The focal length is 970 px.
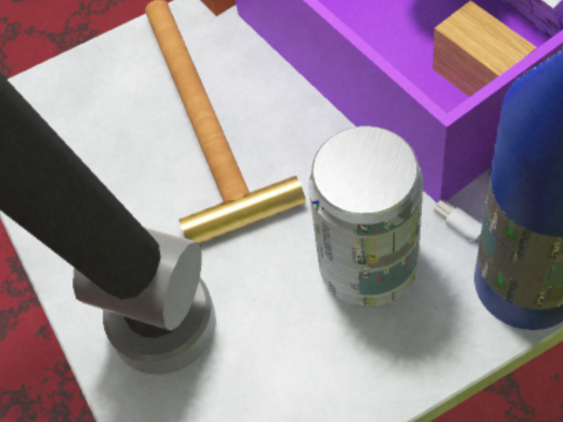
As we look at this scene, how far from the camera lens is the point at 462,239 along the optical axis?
830 mm

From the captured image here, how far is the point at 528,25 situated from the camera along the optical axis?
938 mm

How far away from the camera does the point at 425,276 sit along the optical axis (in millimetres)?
815

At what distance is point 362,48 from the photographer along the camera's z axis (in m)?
0.79

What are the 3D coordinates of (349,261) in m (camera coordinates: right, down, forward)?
(0.052, 0.038, 0.736)

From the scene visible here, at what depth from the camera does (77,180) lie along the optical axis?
54.0 cm

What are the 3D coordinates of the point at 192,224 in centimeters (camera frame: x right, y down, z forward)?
(-7.6, 1.1, 83.2)

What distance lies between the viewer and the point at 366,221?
685 mm

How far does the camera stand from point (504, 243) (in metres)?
0.69

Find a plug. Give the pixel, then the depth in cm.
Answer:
(459,221), 82.5 cm

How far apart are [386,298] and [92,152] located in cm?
31.7

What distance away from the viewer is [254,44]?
96.2cm
